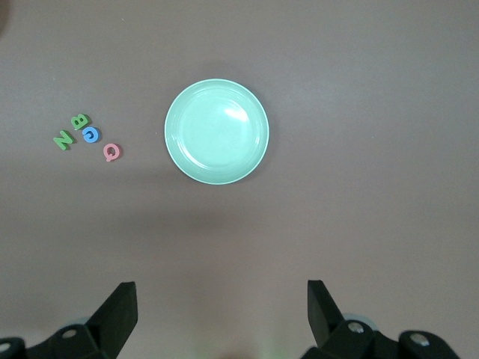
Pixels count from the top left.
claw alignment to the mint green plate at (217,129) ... 3 cm left; 11 cm up
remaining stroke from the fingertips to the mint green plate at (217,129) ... 42 cm
